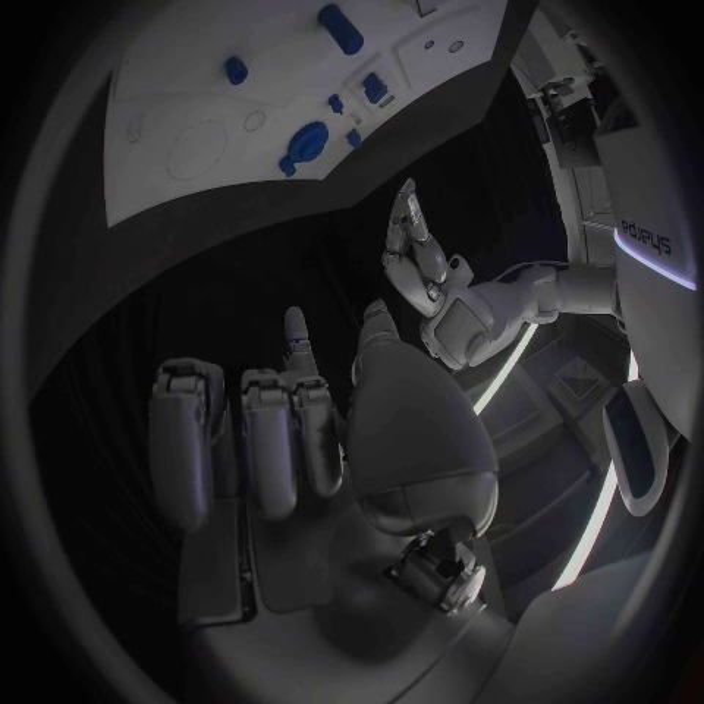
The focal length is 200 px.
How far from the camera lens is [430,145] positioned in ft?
1.60

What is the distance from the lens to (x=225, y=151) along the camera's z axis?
14.2 cm

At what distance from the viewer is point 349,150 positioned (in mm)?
309

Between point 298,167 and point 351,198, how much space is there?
439 millimetres

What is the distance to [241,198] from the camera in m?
0.24

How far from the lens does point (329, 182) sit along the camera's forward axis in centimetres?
41.0

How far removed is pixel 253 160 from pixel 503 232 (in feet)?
4.80

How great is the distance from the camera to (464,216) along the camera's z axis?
3.429 feet

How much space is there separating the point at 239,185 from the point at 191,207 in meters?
0.07

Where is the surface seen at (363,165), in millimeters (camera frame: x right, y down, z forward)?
(39, -380, 417)

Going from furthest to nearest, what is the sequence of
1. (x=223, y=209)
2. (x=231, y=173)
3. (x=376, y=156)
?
(x=376, y=156), (x=223, y=209), (x=231, y=173)

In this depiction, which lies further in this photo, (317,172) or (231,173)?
(317,172)

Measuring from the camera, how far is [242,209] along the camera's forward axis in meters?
0.27

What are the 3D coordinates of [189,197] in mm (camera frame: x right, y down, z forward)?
(-186, -146, 160)

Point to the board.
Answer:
(176, 131)

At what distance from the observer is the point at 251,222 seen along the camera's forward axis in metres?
0.34

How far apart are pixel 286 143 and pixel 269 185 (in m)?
0.09

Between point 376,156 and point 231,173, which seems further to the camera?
point 376,156
